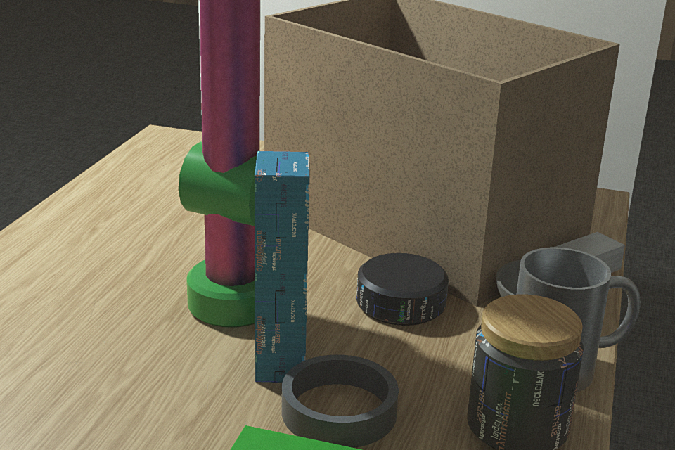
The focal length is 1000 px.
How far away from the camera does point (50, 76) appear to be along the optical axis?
3.744 m

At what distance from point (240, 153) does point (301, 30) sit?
0.215 m

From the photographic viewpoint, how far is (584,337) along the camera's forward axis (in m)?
0.801

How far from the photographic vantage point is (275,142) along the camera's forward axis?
1083mm

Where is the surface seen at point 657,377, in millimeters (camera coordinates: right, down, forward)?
(662, 316, 2060)

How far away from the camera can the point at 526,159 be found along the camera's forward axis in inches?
36.42

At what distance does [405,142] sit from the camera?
949 millimetres

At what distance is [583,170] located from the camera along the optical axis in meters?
1.014

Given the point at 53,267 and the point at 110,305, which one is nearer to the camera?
the point at 110,305

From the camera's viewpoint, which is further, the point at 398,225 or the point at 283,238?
the point at 398,225

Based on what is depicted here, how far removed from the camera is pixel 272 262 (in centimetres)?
77.4

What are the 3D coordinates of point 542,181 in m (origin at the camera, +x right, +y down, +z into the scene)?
(0.197, -0.042, 0.960)

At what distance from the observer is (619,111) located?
137.2 cm

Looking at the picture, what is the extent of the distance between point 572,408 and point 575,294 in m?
0.090

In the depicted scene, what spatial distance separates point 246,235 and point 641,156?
100.71 inches

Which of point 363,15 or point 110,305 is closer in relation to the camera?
point 110,305

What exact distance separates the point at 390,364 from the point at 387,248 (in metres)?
0.184
